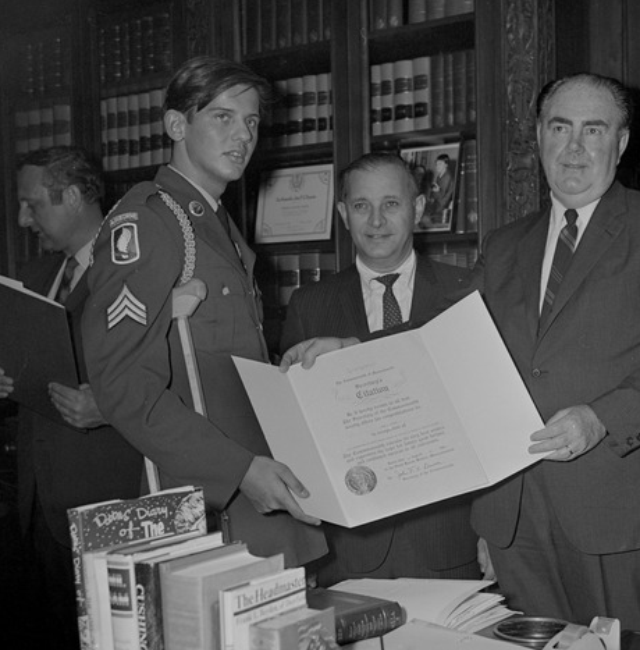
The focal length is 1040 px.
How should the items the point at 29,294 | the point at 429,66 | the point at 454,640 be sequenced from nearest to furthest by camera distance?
the point at 454,640 → the point at 29,294 → the point at 429,66

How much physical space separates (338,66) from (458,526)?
0.96 metres

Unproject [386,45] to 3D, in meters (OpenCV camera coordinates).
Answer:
(0.14, -0.59, 2.25)

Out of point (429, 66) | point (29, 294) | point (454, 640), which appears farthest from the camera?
point (429, 66)

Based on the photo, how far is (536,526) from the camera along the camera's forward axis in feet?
6.37

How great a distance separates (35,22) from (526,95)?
1017 millimetres

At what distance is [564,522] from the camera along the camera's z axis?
6.32ft

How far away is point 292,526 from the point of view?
75.3 inches

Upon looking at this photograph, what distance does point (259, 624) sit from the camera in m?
1.31

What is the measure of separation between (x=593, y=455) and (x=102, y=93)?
115cm

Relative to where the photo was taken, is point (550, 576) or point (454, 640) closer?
point (454, 640)

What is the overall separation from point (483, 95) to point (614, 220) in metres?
0.50

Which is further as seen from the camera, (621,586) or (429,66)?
(429,66)

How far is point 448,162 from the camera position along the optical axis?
228cm

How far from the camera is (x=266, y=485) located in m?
1.87

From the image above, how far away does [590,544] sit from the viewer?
192 centimetres

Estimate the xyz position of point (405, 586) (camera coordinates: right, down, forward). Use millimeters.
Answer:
(143, 439, 1714)

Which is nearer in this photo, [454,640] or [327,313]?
[454,640]

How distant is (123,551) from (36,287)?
64 centimetres

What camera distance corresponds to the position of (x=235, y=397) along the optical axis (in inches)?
74.2

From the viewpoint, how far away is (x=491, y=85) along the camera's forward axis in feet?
7.49

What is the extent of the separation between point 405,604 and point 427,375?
1.28 ft

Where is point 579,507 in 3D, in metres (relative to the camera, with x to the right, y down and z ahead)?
(0.49, 0.34, 1.91)
